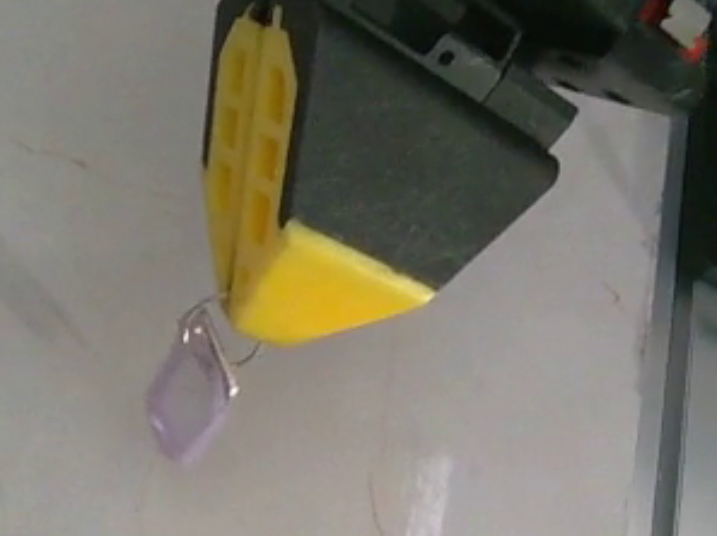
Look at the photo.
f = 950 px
Based on the photo, the length of the lilac-tagged key is estimated at 3.5 cm.
The lilac-tagged key has a width of 2.1 cm.
The distance from the camera to the lilac-tagged key is 26.0 cm.
